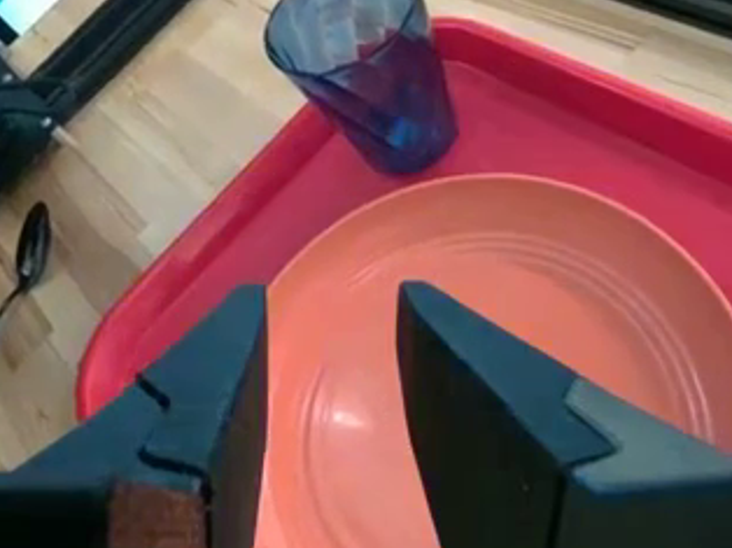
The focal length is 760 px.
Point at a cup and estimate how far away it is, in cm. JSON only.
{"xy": [371, 73], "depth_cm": 38.7}
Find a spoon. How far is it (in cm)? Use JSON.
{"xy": [33, 243], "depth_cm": 59.7}
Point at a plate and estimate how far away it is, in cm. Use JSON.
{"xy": [530, 248], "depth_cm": 39.9}
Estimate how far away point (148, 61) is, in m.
0.68
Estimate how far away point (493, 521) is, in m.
0.07
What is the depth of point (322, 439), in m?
0.40
